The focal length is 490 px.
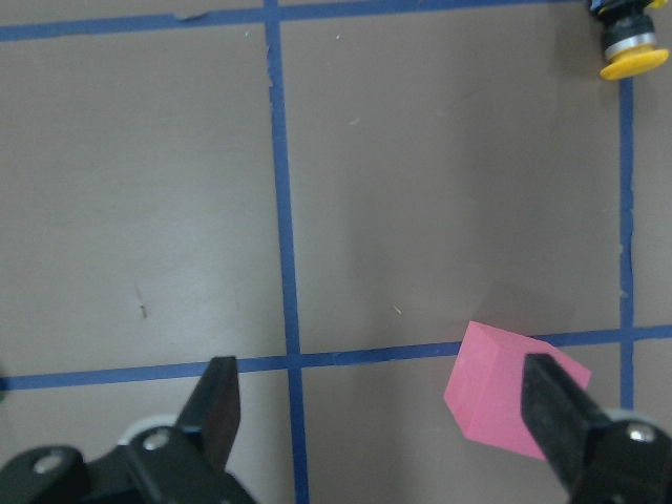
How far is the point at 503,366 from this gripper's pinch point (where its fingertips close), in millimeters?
154

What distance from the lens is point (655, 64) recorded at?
31.2 centimetres

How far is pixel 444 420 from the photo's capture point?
1.161 feet

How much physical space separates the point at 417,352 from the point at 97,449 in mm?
239

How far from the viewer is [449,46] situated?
0.331 metres

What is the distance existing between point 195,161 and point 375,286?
15.0cm

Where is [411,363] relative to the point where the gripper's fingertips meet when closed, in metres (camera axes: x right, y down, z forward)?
(0.036, 0.042, 0.190)

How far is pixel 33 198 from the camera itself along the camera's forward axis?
0.333 metres

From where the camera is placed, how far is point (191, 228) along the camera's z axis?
337mm

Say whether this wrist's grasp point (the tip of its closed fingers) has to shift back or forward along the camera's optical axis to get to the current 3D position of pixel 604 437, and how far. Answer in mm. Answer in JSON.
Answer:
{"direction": "back", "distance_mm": 55}

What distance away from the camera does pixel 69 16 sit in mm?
323

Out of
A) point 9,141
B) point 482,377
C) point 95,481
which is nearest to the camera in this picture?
point 95,481

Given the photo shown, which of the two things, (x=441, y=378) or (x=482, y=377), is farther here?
(x=441, y=378)

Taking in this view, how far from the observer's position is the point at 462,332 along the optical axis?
34.9cm

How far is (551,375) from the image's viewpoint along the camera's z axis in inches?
5.08

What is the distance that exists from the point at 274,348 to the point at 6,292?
0.619ft

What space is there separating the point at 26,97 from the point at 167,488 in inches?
13.28

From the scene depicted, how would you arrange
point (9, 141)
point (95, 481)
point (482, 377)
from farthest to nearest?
1. point (9, 141)
2. point (482, 377)
3. point (95, 481)

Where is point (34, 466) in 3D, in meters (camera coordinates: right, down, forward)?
(-0.058, 0.041, 0.092)

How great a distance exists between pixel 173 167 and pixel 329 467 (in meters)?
0.239

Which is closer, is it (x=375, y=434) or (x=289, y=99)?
(x=289, y=99)

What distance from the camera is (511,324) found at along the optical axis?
349mm

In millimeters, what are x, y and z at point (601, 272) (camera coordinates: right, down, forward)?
(182, 16, 347)

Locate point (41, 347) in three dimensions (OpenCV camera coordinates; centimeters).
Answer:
(-21.2, 6.8, 34.2)

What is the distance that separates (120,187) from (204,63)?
101 mm

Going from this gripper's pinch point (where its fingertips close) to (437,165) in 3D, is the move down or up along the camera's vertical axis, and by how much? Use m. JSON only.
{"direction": "up", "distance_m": 0.097}
